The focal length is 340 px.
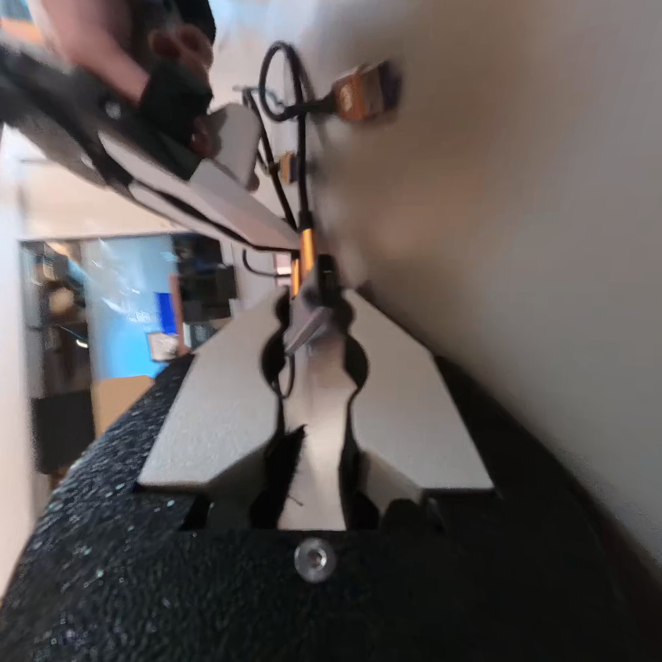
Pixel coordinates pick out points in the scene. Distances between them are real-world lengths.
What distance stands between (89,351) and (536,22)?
4.233 metres

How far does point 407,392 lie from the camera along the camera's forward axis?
0.085 metres

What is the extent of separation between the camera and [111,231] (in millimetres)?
3640

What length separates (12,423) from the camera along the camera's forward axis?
3020 mm

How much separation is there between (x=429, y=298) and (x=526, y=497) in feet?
0.189

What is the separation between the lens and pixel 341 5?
0.127 m

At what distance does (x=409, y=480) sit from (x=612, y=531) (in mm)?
39

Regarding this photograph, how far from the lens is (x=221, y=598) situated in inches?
1.80

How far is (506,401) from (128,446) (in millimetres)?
86

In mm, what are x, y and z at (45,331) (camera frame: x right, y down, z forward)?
(-2932, 2, 3311)

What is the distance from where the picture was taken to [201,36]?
0.174 m

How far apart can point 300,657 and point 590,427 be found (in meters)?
0.063

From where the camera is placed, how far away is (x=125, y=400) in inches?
59.06

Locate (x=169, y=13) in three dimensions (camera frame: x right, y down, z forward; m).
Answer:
(-0.082, -0.161, 0.164)

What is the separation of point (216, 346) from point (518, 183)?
0.084m

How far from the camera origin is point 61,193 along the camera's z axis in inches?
140.45

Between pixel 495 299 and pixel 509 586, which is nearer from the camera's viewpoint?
pixel 509 586

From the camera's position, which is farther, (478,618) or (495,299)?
(495,299)

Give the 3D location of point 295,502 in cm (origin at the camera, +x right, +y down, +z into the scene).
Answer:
(-3.6, 16.6, 33.4)

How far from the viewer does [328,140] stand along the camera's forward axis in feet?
0.507
